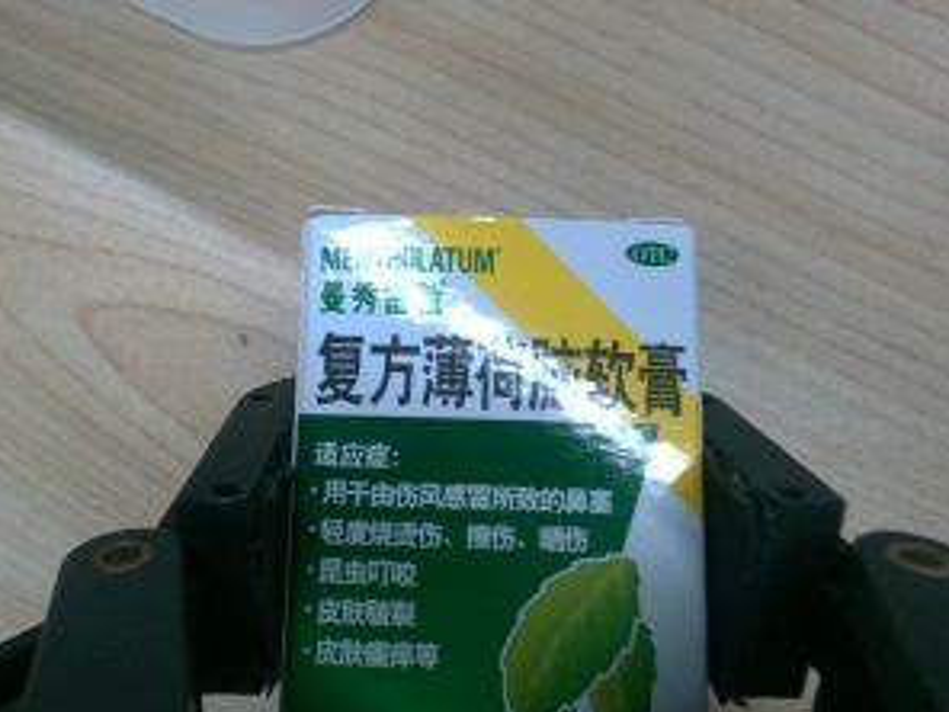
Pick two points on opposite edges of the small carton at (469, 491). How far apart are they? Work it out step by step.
Real size ≈ 4.5 cm
Endpoints: (296, 487), (700, 498)
Size in the image = √((700 - 296)² + (498 - 487)²) = 404 px
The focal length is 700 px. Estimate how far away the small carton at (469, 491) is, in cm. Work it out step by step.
Distance = focal length × real size / size in the image = 700 × 4.5 / 404 = 7.8 cm
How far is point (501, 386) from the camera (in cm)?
7.9
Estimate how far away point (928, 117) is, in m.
0.131
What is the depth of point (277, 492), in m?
0.075
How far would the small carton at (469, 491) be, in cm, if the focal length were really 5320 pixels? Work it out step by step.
Distance = focal length × real size / size in the image = 5320 × 4.5 / 404 = 59.3 cm
